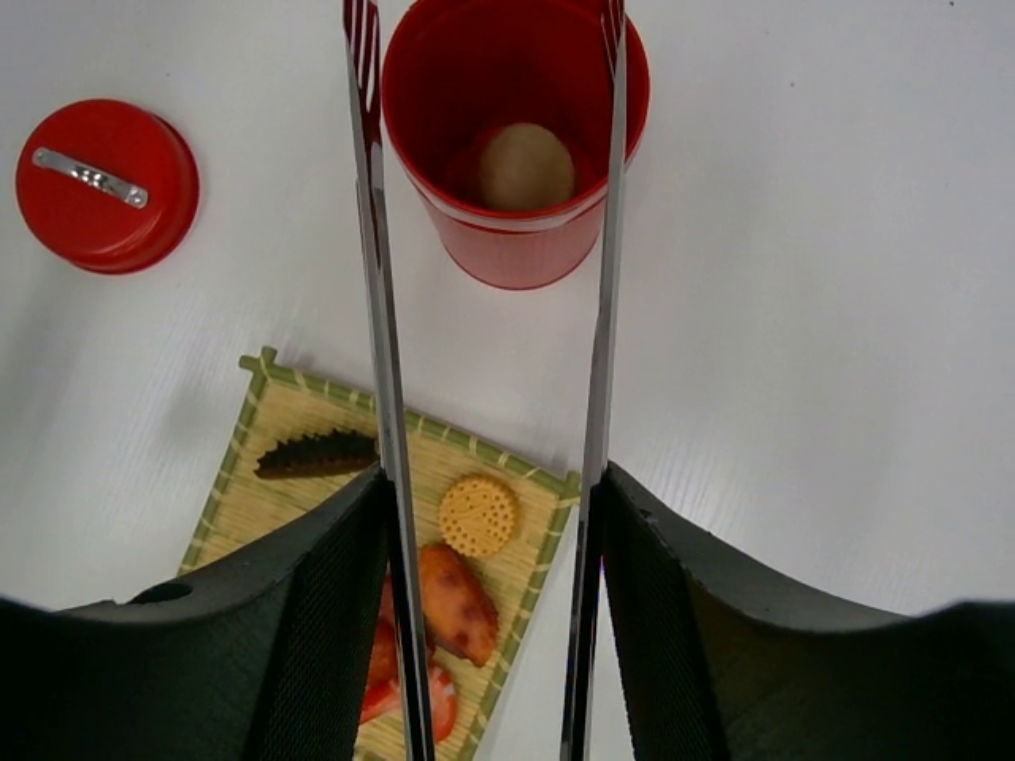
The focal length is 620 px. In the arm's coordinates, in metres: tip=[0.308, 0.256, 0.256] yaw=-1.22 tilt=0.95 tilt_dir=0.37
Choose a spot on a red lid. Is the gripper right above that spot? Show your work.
Red lid: pixel (107, 175)
Where the gripper would land: (509, 450)
Error right in the picture ≈ -0.240 m
Error up in the picture ≈ 0.162 m
Picture right, in the arm's axes = (cos(yaw), sin(yaw)) = (cos(-1.22), sin(-1.22)) = (0.344, -0.939)
Picture up, in the arm's axes = (-sin(yaw), cos(yaw)) = (0.939, 0.344)
Move = error right × picture right + error up × picture up = -0.240 × (0.344, -0.939) + 0.162 × (0.939, 0.344) = (0.070, 0.281) m
New position = tip + move = (0.308, 0.256) + (0.070, 0.281) = (0.378, 0.537) m
Length of the move = √(0.070² + 0.281²) = 0.290 m
Lined up (within 0.02 m)? 0.290 ≥ 0.02, so no
